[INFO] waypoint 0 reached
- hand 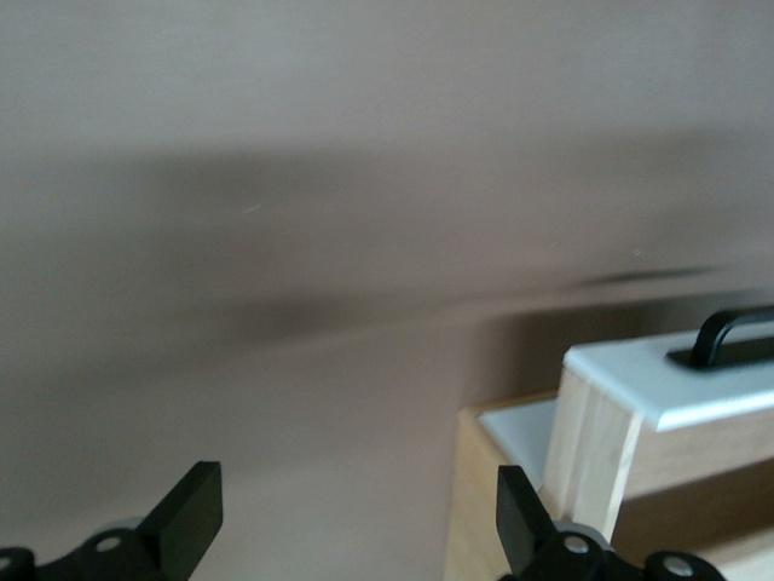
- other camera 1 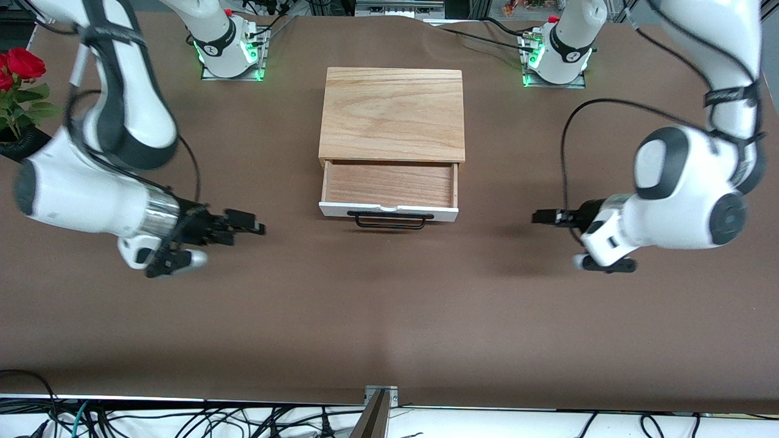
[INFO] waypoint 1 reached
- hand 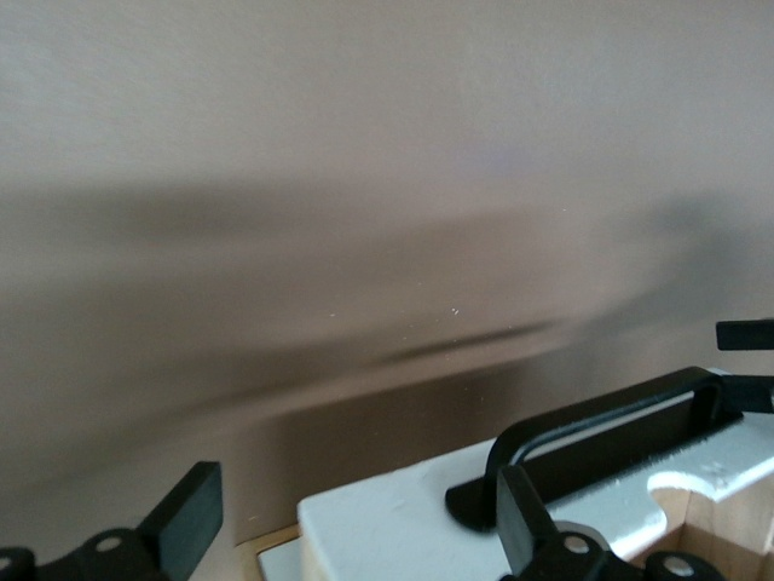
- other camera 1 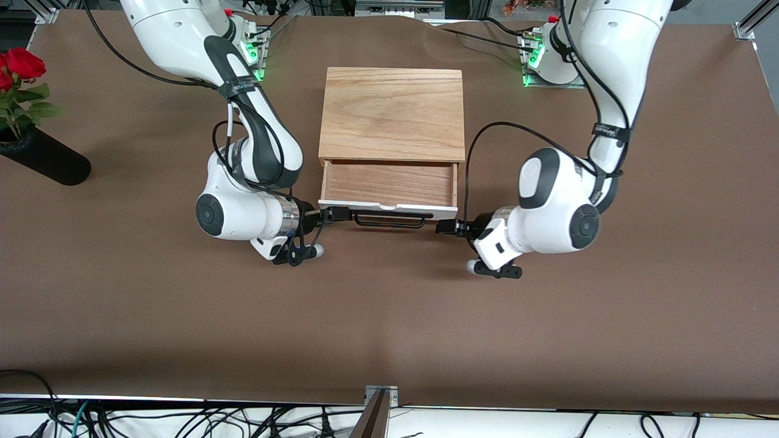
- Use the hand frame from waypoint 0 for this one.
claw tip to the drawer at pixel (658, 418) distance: 18.4cm
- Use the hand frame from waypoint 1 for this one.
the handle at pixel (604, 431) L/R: right
